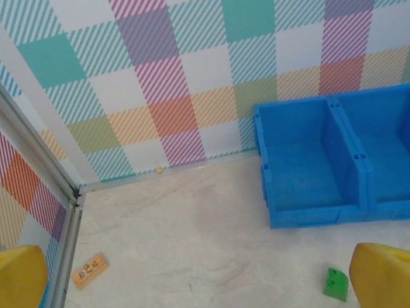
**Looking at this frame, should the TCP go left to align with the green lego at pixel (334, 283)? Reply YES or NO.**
NO

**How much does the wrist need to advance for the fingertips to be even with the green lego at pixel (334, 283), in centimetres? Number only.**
24

